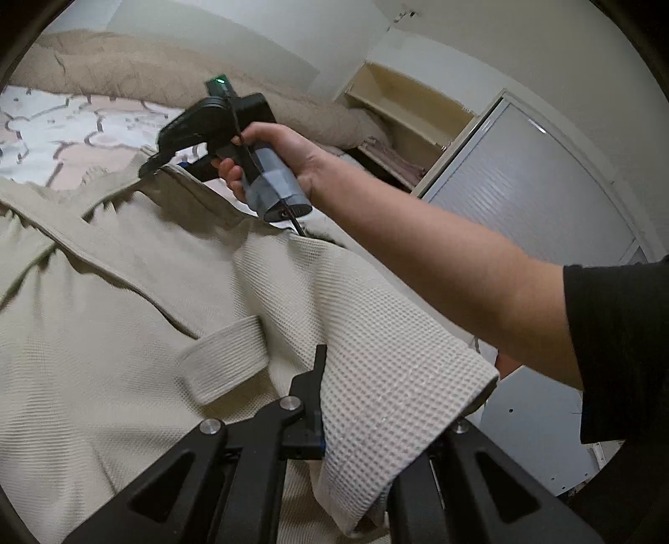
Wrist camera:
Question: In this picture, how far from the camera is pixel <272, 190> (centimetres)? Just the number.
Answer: 20.7

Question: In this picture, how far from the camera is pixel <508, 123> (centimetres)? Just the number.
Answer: 81.5

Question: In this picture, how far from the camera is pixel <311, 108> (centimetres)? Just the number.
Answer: 110.8

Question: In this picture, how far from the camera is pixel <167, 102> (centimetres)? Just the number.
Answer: 54.7

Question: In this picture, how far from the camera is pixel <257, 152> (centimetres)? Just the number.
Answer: 21.7

